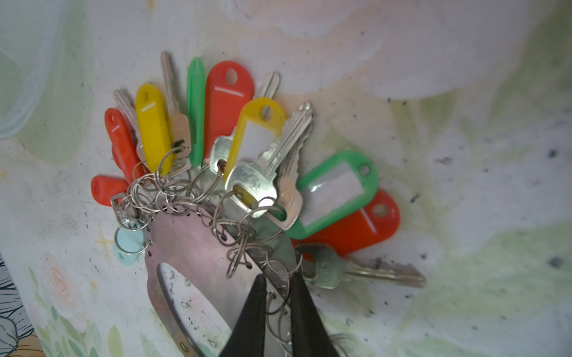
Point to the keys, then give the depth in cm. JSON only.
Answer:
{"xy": [263, 160], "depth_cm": 9.1}

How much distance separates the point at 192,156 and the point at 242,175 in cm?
3.0

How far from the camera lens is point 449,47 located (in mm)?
64

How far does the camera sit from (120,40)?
0.369ft

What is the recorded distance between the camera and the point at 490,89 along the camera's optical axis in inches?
2.50

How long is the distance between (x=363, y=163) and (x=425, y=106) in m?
0.027

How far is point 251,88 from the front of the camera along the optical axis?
9.0 cm

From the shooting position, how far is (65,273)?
0.716 ft

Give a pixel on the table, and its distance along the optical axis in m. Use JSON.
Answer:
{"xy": [464, 154], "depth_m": 0.070}

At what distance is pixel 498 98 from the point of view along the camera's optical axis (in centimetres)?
6.3

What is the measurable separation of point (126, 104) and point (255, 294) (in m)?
0.127

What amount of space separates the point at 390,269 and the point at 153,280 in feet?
0.539

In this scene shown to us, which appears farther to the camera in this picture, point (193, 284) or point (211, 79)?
point (193, 284)

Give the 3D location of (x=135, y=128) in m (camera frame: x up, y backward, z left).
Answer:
(0.029, -0.120, 0.093)

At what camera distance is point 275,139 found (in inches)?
3.51

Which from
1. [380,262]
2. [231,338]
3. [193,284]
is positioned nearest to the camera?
[231,338]

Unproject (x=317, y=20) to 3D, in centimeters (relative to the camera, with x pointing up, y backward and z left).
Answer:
(5.6, -7.5, -1.2)

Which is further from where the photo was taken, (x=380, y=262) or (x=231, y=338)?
(x=380, y=262)

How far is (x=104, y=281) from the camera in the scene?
0.615 ft
